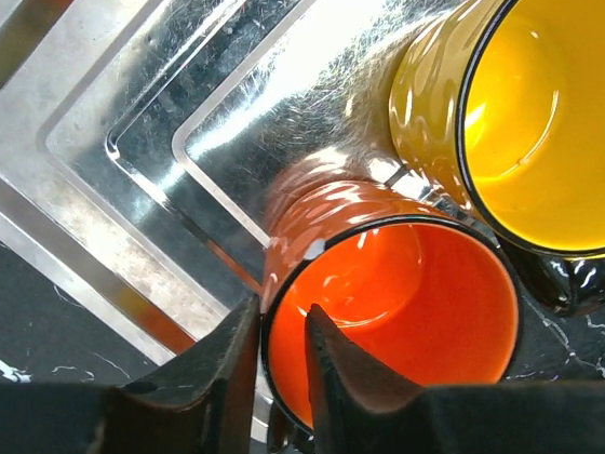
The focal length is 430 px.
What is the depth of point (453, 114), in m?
0.117
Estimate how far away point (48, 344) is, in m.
0.230
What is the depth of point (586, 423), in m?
0.032
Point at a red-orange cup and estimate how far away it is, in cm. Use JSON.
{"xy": [409, 281], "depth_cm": 20.8}
